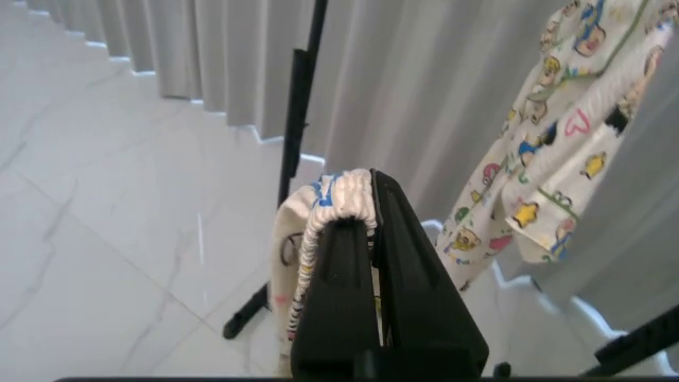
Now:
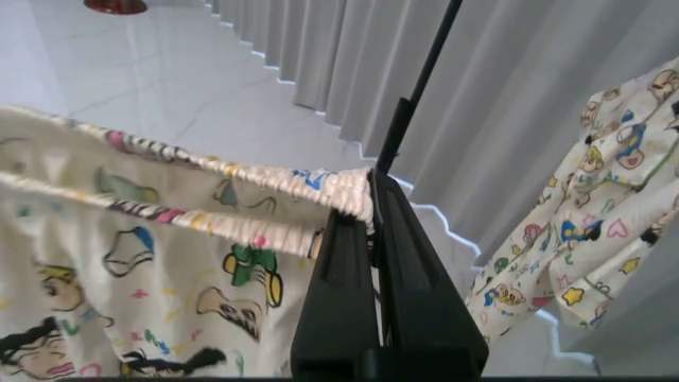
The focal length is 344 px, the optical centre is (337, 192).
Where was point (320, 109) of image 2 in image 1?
[196, 97]
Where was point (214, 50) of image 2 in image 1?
[31, 48]
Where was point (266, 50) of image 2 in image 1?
[106, 38]
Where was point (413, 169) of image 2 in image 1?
[319, 140]
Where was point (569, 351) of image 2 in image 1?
[512, 279]
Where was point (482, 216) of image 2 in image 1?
[402, 172]
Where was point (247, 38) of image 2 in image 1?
[75, 27]
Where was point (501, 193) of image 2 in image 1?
[416, 144]
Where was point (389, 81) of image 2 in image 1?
[269, 46]
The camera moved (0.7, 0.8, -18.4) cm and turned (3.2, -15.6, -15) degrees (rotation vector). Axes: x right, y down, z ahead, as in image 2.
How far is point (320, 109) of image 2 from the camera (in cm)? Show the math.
Same point in image 1: (196, 97)
Lens distortion: small
Corrected for the turn = (196, 97) rotated by (-3.2, 15.6, 15) degrees = (321, 103)
Disparity in y = 103 - 109 = -6 px, too small to triangulate
Depth by eye ≈ 198.3 cm
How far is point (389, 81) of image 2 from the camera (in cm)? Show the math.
Same point in image 1: (269, 46)
Lens distortion: small
Corrected for the turn = (269, 46) rotated by (-3.2, 15.6, 15) degrees = (400, 68)
Disparity in y = 68 - 81 = -13 px
Pixels from centre = 68 - 192 = -124 px
Depth = (focal length × move down - pixels from centre × move ahead) / disparity = (344 × 0.8 - (-124) × (-18.4)) / (-13) = (275.2 - 2281.6) / (-13) = -2006.4 / (-13) = 154.3 cm
